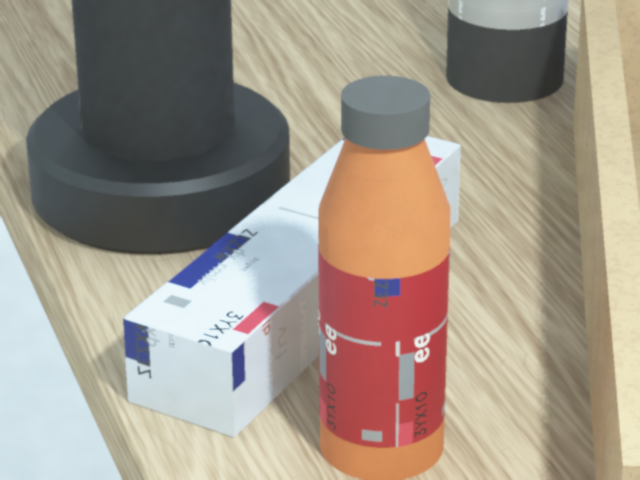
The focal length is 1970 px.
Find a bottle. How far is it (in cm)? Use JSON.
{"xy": [383, 287], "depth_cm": 66.9}
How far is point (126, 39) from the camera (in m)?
0.824
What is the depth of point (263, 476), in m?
0.713
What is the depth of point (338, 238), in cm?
66.7
